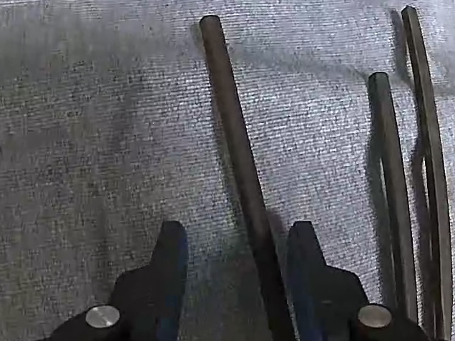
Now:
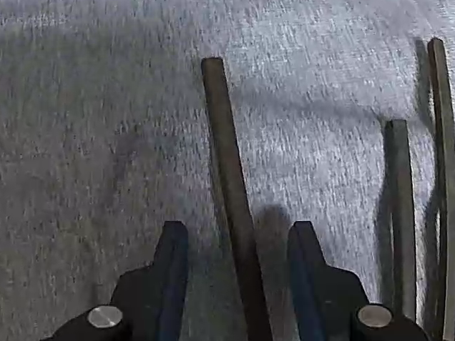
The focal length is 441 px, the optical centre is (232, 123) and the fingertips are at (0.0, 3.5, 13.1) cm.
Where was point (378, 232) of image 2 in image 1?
[369, 178]
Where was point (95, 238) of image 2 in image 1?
[103, 183]
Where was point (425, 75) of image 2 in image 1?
[401, 40]
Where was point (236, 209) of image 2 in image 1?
[238, 145]
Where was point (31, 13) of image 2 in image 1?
out of view
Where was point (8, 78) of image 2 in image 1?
[17, 39]
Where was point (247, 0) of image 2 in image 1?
out of view
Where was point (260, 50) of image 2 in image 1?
[250, 16]
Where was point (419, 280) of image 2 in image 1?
[412, 223]
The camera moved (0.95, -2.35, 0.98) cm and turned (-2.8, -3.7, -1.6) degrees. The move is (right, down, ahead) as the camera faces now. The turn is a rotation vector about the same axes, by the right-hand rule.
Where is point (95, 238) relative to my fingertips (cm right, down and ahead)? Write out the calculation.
In image 1: (103, 183)
Lens distortion: large, but it has little effect on this depth
Without the rotation = (103, 183) rotated by (2.8, 3.7, 1.6) degrees = (133, 157)
Parallax in y = 157 - 238 = -81 px
Pixels from centre = 157 - 123 = 34 px
Depth = (focal length * move down - pixels from centre * move ahead) / parallax = (441 * (-2.35) - 34 * 0.98) / (-81) = (-1036.35 - 33.32) / (-81) = -1069.67 / (-81) = 13.2 cm
Right of the camera: about -4.4 cm
Down from the camera: about 3.7 cm
From the fingertips = (right, down, depth) - fingertips = (-4.4, 3.7, 13.2) - (0.0, 3.5, 13.1) = (-4.4, 0.2, 0.1) cm
If I closed now, would that point be between the fingertips? maybe
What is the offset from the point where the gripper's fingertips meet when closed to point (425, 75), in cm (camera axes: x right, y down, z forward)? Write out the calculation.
In image 1: (401, 40)
Lens distortion: large, but it has little effect on this depth
Without the rotation = (401, 40) rotated by (2.8, 3.7, 1.6) degrees = (439, 20)
Parallax in y = 20 - 75 = -55 px
Pixels from centre = 20 - 123 = -103 px
Depth = (focal length * move down - pixels from centre * move ahead) / parallax = (441 * (-2.35) - (-103) * 0.98) / (-55) = (-1036.35 - (-100.94)) / (-55) = -935.41 / (-55) = 17.0 cm
Right of the camera: about 8.0 cm
Down from the camera: about -2.0 cm
From the fingertips = (right, down, depth) - fingertips = (8.0, -2.0, 17.0) - (0.0, 3.5, 13.1) = (8.0, -5.5, 3.9) cm
If I closed now, would that point be between the fingertips? no
